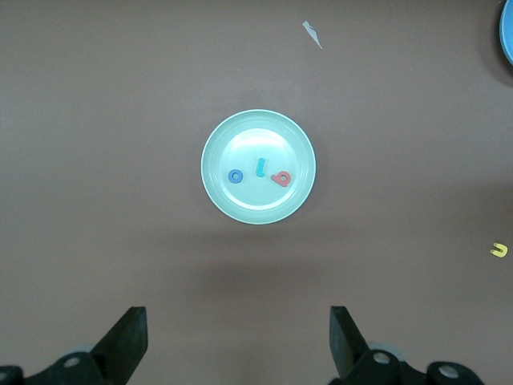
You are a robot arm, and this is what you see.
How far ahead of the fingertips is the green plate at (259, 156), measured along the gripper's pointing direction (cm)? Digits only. 40.1
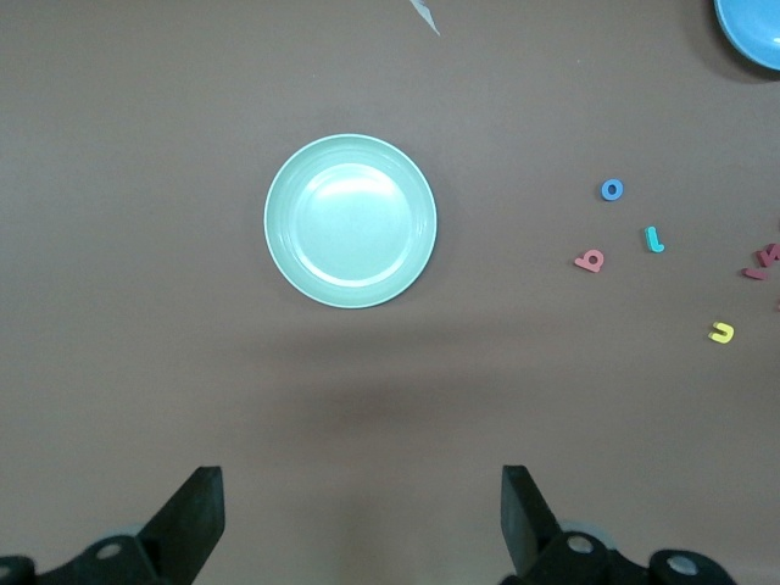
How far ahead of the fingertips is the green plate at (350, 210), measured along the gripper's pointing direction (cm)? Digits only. 40.8
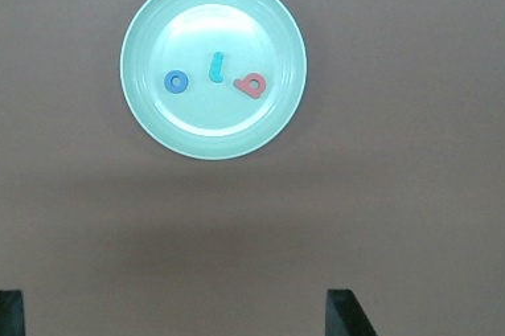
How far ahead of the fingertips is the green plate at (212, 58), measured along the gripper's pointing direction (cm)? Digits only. 40.8
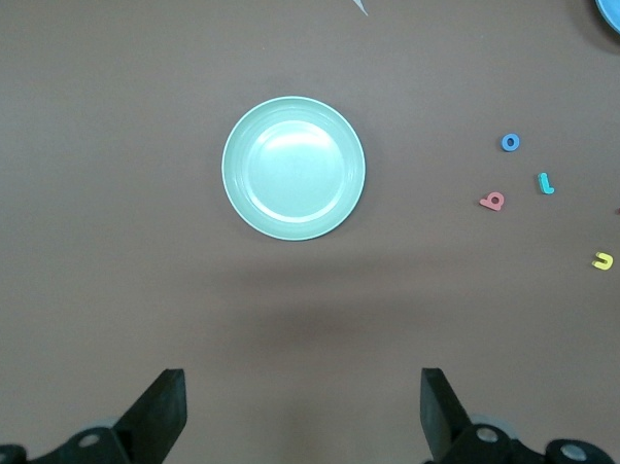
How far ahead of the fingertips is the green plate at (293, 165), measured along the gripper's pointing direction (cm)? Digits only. 41.8
